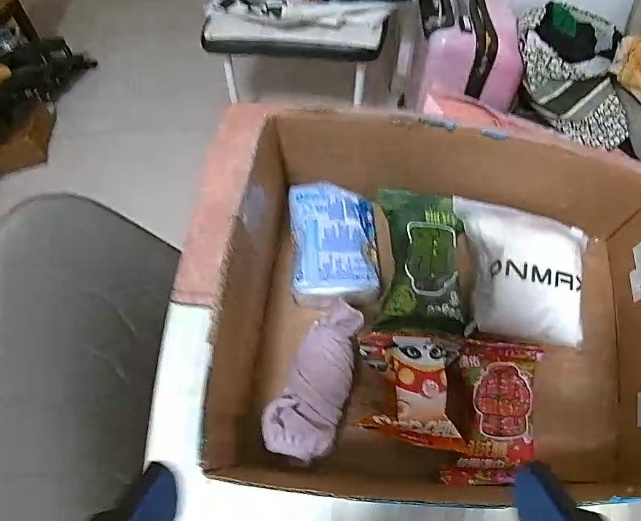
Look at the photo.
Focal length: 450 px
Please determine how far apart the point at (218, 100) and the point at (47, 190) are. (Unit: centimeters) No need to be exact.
67
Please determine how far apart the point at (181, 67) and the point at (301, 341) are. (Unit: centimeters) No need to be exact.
153
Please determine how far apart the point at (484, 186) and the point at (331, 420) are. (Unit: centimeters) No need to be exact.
23
